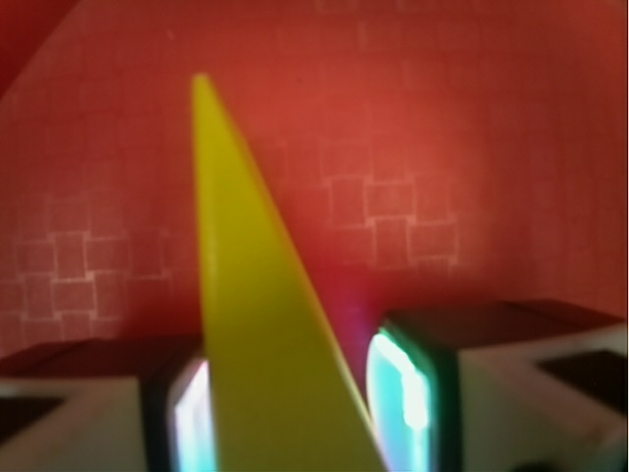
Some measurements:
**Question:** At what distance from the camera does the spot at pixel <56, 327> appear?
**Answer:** Roughly 7.3 centimeters.

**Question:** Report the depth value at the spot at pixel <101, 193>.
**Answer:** Roughly 7.2 centimeters.

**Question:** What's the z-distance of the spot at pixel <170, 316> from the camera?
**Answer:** Roughly 7.3 centimeters.

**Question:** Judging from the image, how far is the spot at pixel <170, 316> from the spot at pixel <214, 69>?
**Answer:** Roughly 5.7 centimeters.

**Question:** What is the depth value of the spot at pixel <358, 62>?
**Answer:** Roughly 7.1 centimeters.

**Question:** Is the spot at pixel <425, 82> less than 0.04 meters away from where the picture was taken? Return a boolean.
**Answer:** False

